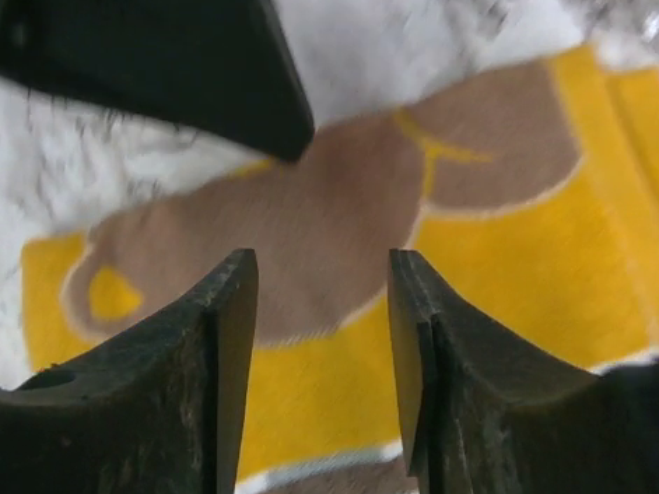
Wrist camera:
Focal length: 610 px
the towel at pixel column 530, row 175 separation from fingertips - 9.2 cm
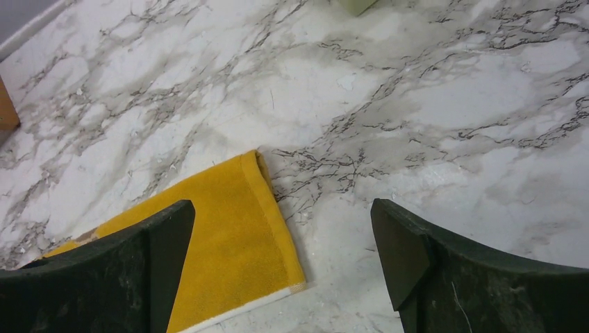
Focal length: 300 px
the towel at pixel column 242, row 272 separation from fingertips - 12.4 cm
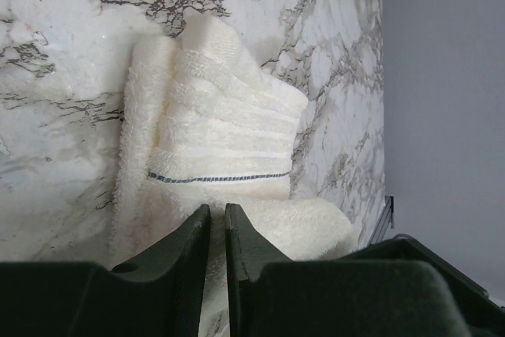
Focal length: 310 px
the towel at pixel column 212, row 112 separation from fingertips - 4.8 cm
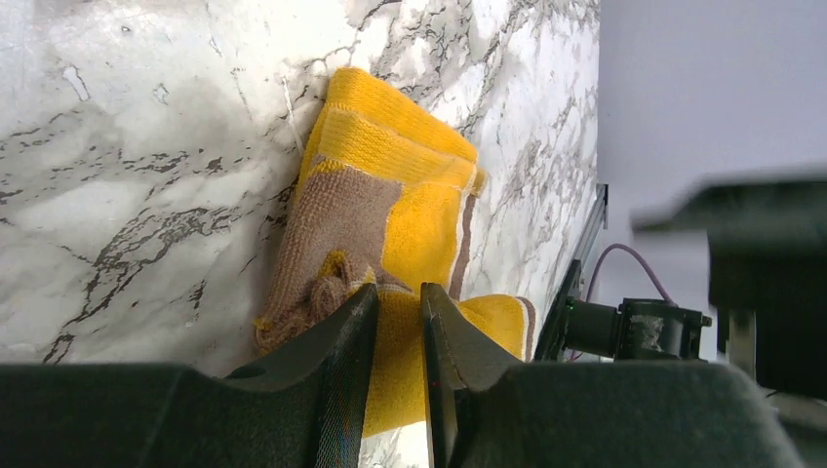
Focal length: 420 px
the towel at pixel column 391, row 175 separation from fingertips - 4.3 cm
